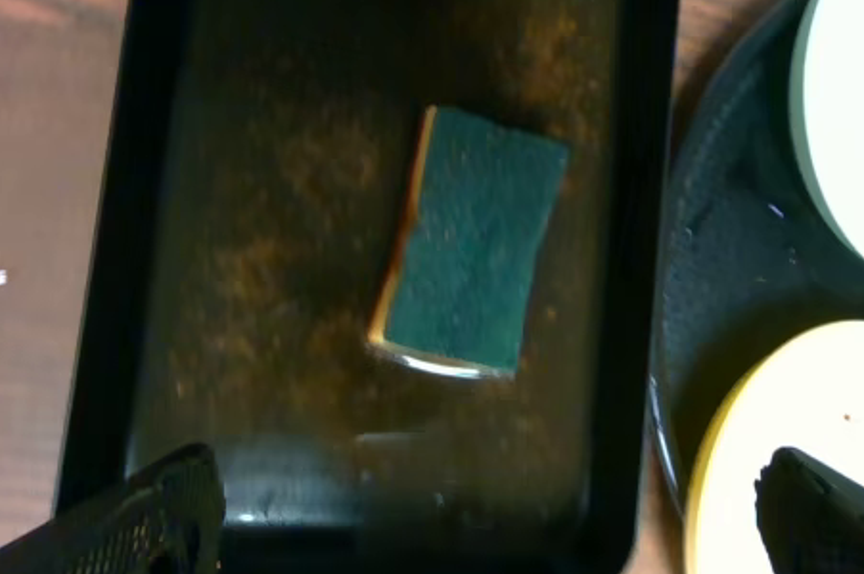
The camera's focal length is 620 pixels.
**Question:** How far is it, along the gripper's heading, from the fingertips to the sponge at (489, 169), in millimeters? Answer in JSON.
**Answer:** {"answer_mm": 144}

